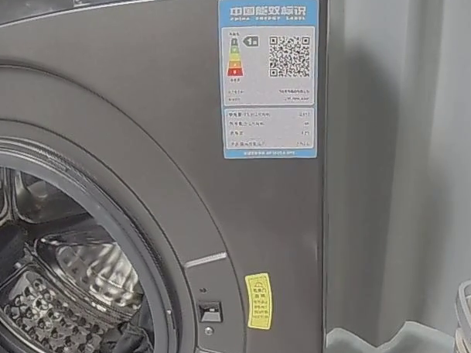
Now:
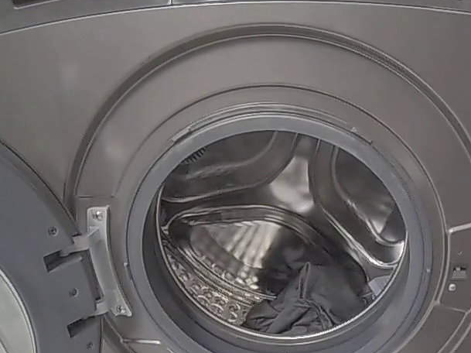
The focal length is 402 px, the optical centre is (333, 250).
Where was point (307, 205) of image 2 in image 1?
hidden
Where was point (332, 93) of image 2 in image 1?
[29, 121]
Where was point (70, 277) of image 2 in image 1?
out of view
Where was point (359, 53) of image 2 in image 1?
[39, 74]
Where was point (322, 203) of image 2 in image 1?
hidden
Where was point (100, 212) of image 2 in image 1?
out of view
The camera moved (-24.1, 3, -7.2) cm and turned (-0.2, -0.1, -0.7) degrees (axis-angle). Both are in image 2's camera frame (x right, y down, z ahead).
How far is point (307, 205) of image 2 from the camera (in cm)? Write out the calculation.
Match in image 1: hidden, so can't triangulate
Estimated depth ≈ 68.5 cm
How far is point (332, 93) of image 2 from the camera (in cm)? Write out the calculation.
Match in image 1: (29, 121)
Lens distortion: too large to triangulate
Estimated depth ≈ 33.8 cm
